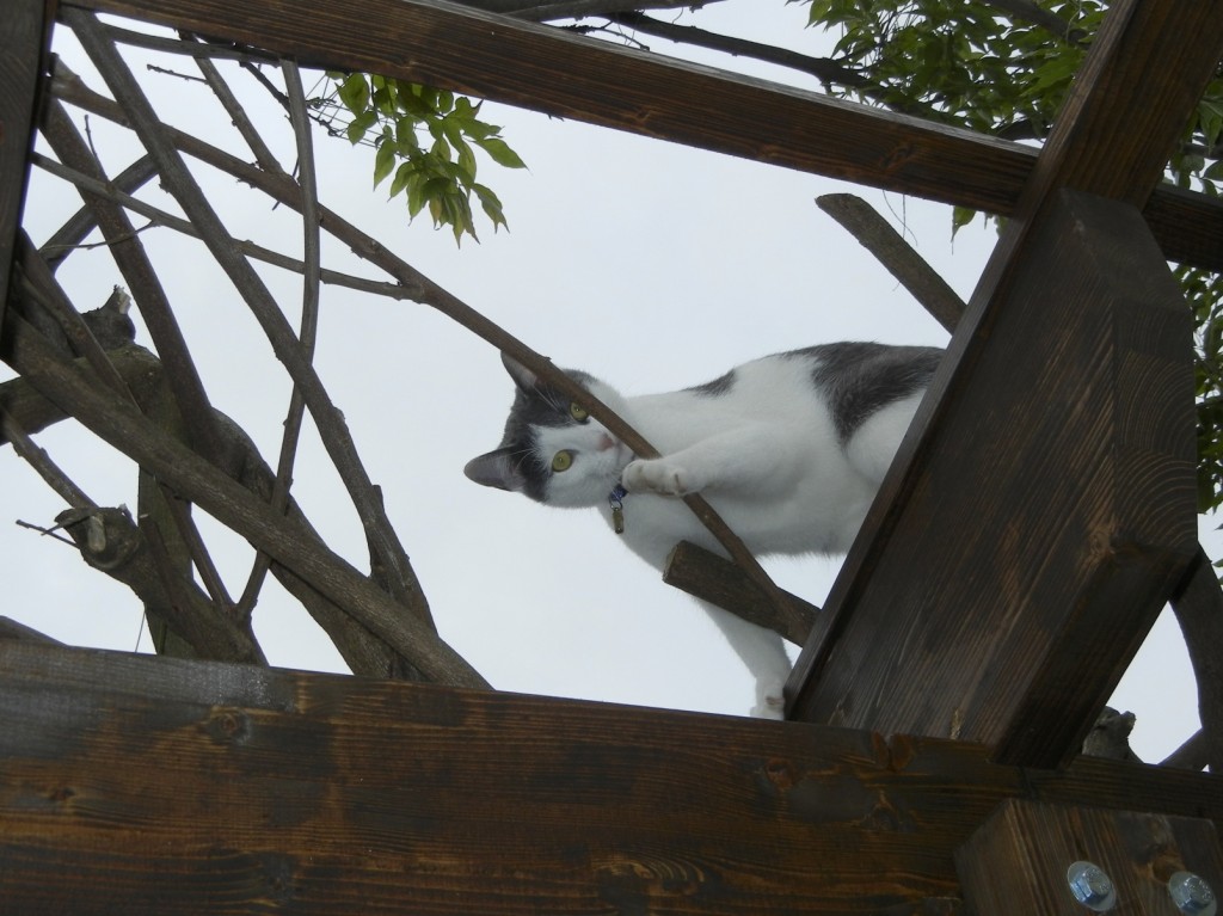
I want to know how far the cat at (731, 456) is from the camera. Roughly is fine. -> The cat at (731, 456) sits about 1.82m away.
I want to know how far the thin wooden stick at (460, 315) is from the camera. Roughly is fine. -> The thin wooden stick at (460, 315) sits about 1.55m away.
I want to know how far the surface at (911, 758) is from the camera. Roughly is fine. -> The surface at (911, 758) sits about 1.24m away.
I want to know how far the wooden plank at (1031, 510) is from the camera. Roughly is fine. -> The wooden plank at (1031, 510) sits about 1.27m away.
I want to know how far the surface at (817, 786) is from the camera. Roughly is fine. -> The surface at (817, 786) sits about 1.22m away.
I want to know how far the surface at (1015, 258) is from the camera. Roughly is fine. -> The surface at (1015, 258) sits about 1.32m away.
